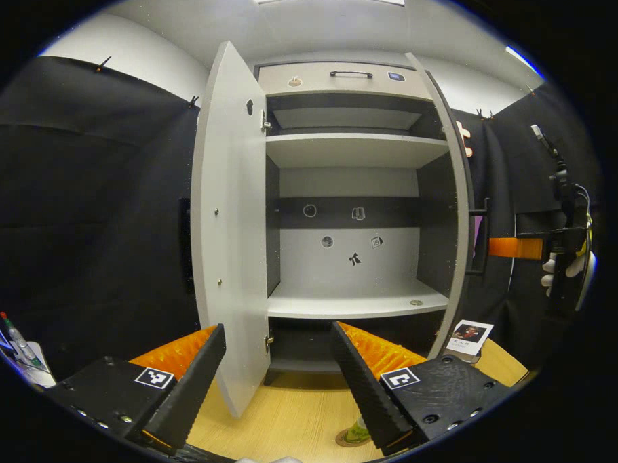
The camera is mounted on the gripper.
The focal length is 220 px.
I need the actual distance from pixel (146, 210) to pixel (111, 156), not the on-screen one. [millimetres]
300
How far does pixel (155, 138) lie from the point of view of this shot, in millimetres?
674
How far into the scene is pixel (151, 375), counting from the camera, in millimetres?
56
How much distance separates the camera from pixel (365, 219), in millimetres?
707
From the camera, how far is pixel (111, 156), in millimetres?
492
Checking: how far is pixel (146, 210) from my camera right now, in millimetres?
700
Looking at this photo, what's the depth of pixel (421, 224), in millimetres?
683
